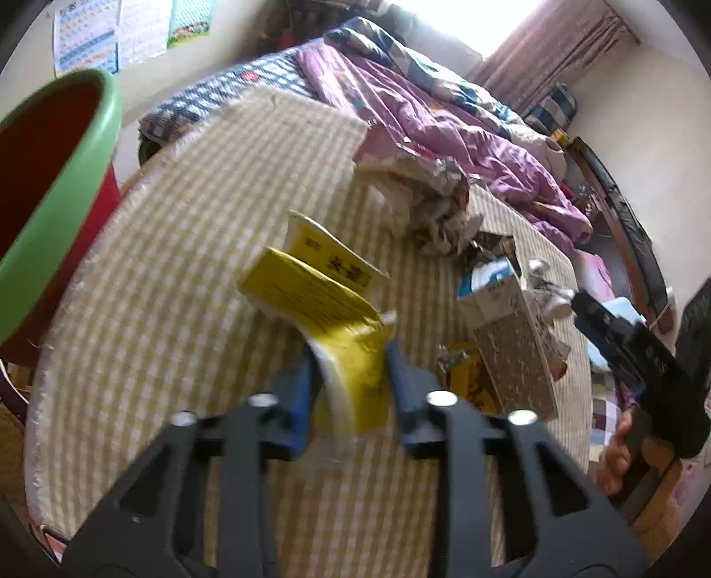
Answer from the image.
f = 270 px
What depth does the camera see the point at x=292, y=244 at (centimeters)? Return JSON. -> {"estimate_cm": 12.1}
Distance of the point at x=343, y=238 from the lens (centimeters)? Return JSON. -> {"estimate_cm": 18.6}
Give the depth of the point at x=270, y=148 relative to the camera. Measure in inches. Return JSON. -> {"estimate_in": 7.8}
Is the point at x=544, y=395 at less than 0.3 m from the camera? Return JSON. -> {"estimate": true}
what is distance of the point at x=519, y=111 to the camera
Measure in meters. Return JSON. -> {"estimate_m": 1.924}
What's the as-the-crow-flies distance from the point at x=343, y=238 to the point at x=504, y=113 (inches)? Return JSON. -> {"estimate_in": 72.0}
